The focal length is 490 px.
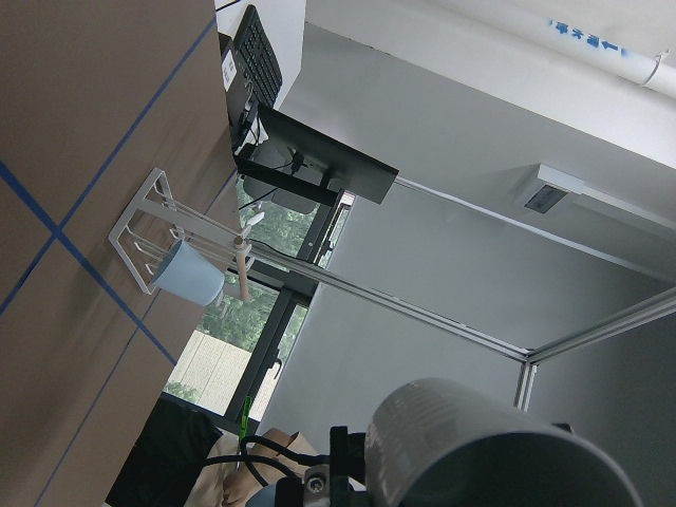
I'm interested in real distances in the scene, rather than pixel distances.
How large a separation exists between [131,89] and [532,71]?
218.1cm

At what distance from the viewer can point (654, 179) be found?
233.7 cm

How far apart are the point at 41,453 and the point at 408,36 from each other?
7.213 ft

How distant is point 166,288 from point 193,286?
0.040 meters

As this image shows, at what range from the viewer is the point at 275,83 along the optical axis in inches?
56.32

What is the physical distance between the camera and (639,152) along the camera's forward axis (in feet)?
7.353

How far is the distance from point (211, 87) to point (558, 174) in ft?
7.070

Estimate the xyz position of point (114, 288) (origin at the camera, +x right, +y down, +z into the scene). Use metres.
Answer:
(-0.349, 0.051, 0.766)

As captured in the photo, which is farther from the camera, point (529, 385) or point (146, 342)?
point (529, 385)

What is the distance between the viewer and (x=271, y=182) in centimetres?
125.1

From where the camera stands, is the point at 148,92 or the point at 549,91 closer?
the point at 148,92

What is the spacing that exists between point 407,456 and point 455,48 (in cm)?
244.3

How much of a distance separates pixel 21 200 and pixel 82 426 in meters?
0.523

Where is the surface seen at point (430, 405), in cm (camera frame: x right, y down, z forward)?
(3.5, 5.6, 18.5)

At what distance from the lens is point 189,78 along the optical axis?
734mm

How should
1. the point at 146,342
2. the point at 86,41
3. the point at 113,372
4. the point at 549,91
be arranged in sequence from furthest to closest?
the point at 549,91
the point at 146,342
the point at 113,372
the point at 86,41

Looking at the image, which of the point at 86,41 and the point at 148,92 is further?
the point at 148,92

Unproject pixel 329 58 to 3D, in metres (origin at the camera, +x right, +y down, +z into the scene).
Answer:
(-0.047, -0.974, 2.417)

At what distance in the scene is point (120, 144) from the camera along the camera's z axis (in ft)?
2.046

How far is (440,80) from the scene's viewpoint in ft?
7.511

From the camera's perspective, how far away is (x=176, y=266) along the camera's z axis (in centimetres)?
67.8

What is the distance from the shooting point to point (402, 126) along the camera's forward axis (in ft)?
8.692

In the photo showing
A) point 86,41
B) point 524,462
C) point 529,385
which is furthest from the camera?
point 529,385
